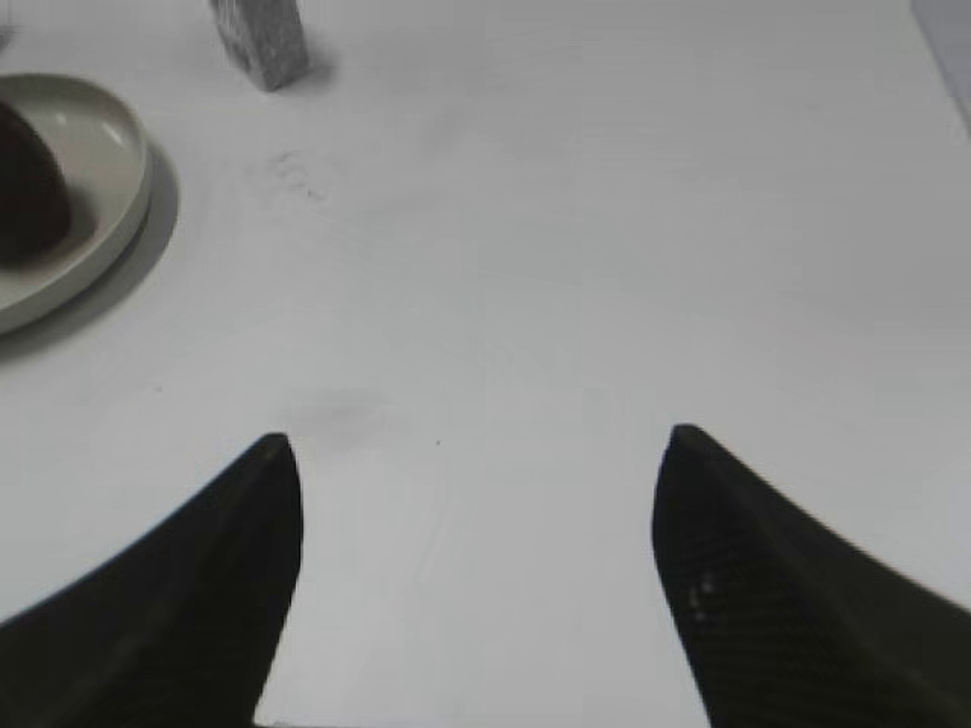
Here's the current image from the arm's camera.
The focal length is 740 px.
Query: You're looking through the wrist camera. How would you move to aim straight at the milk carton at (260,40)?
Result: 13 centimetres to the left and 5 centimetres up, roughly.
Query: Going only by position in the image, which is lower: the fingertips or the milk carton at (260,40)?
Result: The fingertips are lower in the image.
